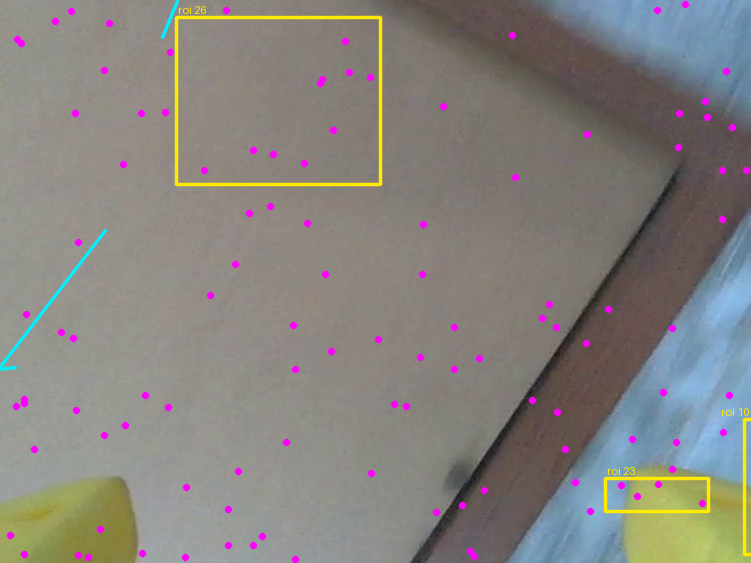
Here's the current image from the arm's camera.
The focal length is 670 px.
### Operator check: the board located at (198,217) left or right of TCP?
left

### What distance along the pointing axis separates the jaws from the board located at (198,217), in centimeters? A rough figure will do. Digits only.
10

